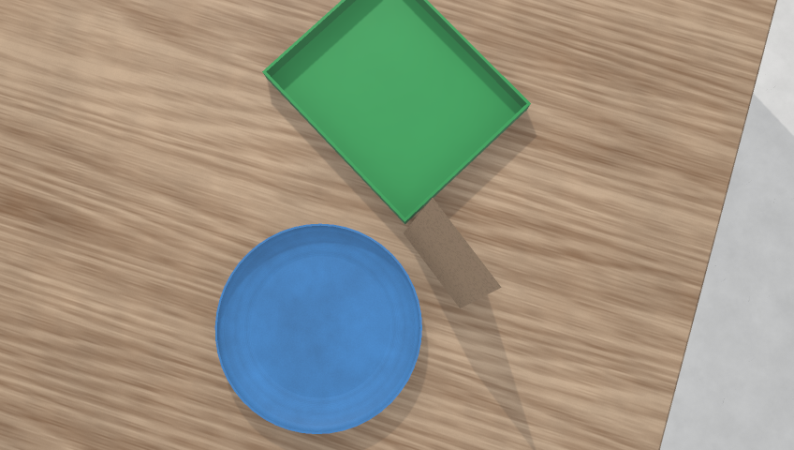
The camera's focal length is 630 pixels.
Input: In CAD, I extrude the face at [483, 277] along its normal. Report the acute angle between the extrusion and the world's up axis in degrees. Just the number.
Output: 73
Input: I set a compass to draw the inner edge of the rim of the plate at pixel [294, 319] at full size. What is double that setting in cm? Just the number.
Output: 16.8
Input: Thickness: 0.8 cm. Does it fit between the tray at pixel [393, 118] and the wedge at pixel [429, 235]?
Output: No
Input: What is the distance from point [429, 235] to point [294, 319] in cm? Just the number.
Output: 13.8
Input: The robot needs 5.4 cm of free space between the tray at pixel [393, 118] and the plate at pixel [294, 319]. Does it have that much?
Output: No
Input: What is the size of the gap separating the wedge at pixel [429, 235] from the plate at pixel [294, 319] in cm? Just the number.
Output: 2.1
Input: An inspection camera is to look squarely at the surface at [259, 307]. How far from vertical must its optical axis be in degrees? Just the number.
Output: 0
